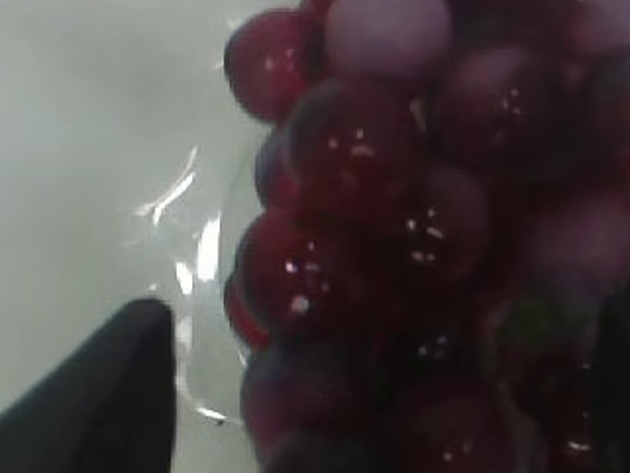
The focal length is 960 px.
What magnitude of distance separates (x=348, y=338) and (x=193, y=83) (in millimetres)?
126

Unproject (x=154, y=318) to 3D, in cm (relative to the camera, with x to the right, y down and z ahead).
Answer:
(-1.8, 0.9, 11.3)

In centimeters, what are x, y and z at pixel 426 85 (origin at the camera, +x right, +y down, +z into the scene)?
(1.5, -2.0, 12.5)

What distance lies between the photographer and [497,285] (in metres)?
0.125

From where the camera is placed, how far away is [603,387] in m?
0.115

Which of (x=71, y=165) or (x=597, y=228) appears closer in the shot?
(x=597, y=228)

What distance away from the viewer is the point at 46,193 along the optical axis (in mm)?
226

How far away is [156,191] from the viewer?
0.229 metres

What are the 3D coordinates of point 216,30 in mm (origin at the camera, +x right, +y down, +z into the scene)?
(-24, -49, 228)

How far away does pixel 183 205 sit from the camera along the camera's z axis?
9.04 inches

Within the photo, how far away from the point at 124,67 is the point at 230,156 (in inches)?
1.27

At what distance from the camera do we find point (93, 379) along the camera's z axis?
0.324ft

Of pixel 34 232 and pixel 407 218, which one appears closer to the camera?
pixel 407 218

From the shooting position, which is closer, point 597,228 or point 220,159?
point 597,228

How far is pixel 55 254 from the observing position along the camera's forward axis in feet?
0.743

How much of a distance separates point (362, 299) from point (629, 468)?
3.5 centimetres

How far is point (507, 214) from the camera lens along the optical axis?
0.411 feet

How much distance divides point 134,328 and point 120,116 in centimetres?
12.6

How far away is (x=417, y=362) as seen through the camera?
120mm

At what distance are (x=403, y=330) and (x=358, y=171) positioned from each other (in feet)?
0.067
